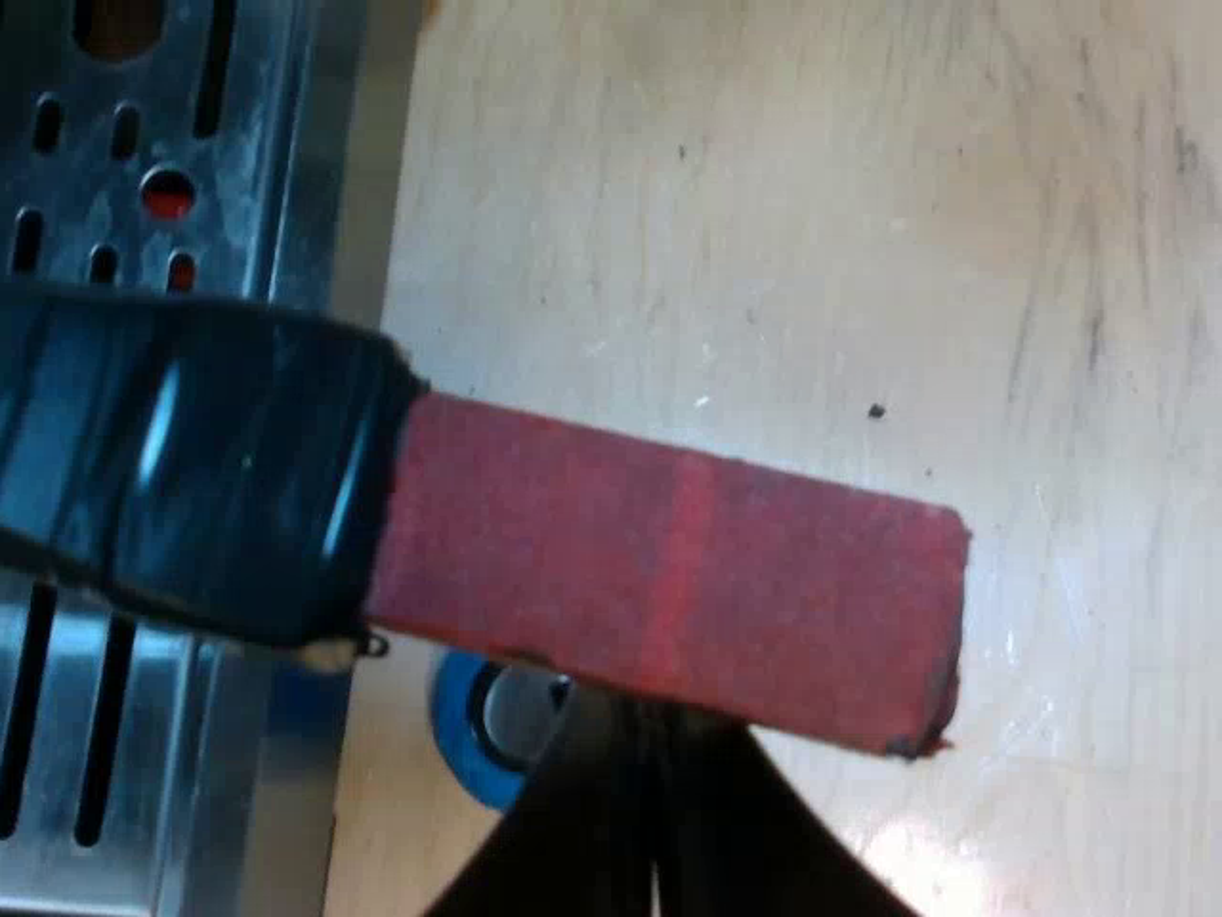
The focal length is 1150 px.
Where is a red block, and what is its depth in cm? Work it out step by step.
Location: (766, 597)
Edge pixels: (650, 695), (705, 455)
Apparent size = √((705 - 650)² + (695 - 455)²) = 246 px
Actual size ≈ 1.9 cm
Distance = focal length · actual size / apparent size = 1150 · 1.9 / 246 = 8.9 cm
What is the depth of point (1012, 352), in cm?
30.3
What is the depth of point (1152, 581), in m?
0.293
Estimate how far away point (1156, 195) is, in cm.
31.2
